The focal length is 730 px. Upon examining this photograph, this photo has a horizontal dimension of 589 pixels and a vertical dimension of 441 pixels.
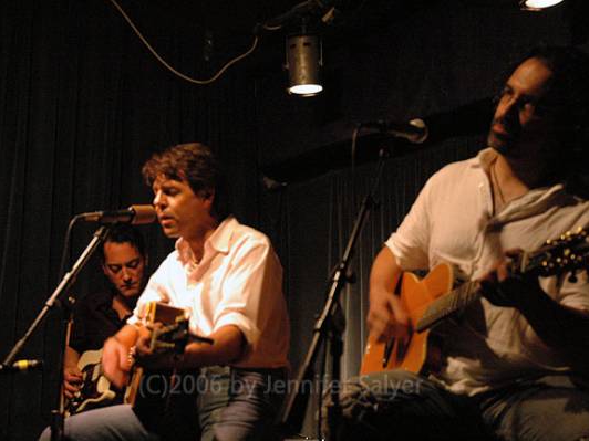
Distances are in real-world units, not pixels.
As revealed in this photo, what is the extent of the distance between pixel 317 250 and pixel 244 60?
1.99 m

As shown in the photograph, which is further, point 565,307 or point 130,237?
point 130,237

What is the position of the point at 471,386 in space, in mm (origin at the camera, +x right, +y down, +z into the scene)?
(573, 539, 2363)

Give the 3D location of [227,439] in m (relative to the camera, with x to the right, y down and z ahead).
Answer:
(-0.27, 0.89, 2.97)

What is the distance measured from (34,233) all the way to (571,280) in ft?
15.0

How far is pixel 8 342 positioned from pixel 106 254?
112 cm

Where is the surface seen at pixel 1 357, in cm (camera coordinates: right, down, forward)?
(-216, 101, 537)

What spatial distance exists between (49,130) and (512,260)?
4592mm

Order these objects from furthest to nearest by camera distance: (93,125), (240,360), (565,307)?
(93,125) → (240,360) → (565,307)

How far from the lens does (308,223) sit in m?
7.14

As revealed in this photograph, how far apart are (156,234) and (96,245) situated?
3.18 meters

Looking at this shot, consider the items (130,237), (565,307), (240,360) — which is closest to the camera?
(565,307)

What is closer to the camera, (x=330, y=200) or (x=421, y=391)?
(x=421, y=391)

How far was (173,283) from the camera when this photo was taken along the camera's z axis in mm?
3650

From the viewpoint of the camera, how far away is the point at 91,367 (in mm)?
4676

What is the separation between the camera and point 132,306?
5.02 m

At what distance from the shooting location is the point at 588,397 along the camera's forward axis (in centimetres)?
214

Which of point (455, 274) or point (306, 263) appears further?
point (306, 263)

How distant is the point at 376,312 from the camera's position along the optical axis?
2.73 metres

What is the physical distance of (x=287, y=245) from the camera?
727 cm

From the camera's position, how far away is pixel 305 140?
671cm

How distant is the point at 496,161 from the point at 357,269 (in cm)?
391

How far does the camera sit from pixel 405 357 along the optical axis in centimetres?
258
